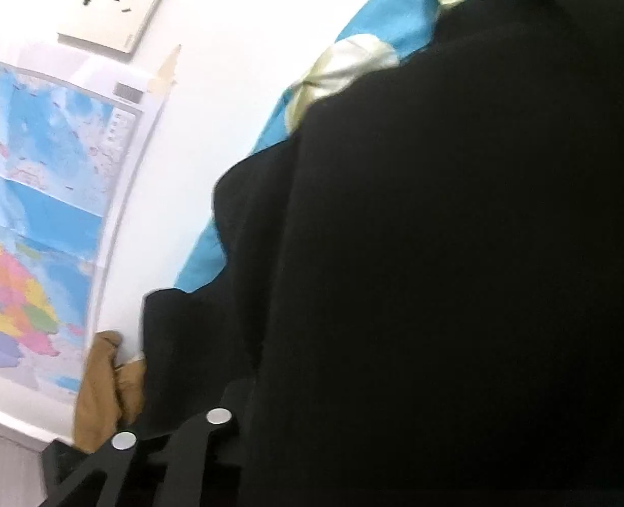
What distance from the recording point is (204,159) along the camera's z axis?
0.871ft

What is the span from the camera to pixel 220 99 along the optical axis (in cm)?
23.0

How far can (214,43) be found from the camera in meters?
0.195

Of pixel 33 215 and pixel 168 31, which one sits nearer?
pixel 168 31

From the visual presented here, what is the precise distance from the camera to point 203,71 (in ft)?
0.688

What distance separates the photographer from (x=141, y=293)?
373 mm

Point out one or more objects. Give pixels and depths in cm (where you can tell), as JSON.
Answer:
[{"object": "black garment", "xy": [471, 279]}, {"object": "blue sheet", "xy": [202, 264], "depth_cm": 32.8}]

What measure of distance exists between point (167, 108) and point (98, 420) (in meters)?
0.376

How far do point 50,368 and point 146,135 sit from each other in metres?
0.640

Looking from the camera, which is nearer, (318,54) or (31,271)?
(318,54)

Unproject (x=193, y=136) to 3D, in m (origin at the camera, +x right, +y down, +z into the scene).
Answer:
(-0.102, -0.104, 0.249)

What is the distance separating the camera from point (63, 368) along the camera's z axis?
0.499 meters

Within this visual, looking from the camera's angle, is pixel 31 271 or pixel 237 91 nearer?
pixel 237 91

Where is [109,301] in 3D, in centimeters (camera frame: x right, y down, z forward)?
(-28.6, 6.4, 37.5)

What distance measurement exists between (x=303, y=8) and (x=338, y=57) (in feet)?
0.162

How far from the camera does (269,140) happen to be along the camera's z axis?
252 mm

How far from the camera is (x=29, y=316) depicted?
370mm

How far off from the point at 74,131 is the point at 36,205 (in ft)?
0.377
